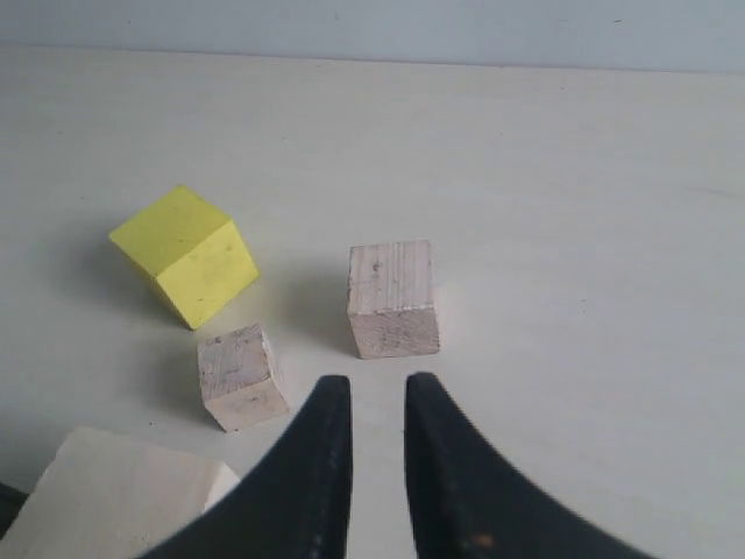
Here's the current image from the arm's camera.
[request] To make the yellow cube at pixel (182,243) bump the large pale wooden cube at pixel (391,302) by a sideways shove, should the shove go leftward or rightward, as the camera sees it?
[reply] rightward
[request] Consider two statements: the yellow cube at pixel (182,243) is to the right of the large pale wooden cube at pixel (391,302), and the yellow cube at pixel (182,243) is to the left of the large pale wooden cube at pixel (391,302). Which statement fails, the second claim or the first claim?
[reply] the first claim
